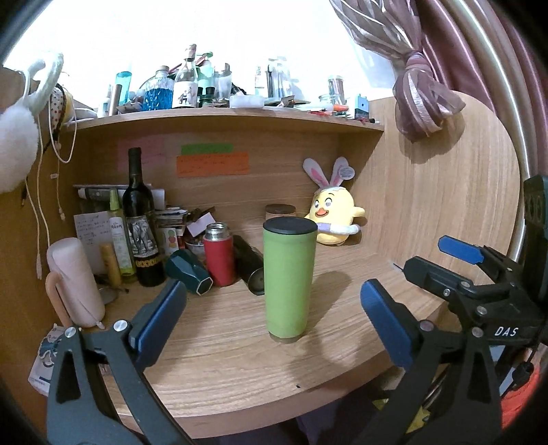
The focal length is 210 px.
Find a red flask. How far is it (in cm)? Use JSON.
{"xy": [219, 257], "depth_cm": 40.3}
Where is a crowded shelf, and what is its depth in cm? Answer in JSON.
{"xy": [225, 118], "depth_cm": 37.7}
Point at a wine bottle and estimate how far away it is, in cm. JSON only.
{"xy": [140, 223], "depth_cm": 35.6}
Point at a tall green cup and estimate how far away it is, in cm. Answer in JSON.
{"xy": [288, 279], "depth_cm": 24.2}
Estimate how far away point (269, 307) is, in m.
0.266
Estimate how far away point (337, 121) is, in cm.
42.8
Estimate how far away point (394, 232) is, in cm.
50.7
